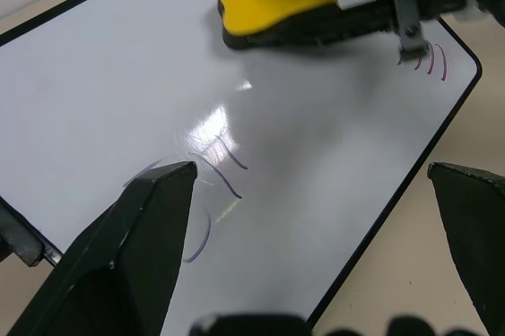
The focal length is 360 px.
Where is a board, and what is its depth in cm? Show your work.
Location: (308, 140)
Edge pixels: (68, 6), (371, 239)
Span in the image = sqrt((371 - 68)^2 + (239 - 6)^2) = 382 px
Actual span ≈ 20.4 cm
Depth = focal length * actual span / span in the image = 360 * 20.4 / 382 = 19.2 cm
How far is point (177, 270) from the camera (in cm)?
8.7
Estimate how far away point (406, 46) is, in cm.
15.6
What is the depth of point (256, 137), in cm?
19.3
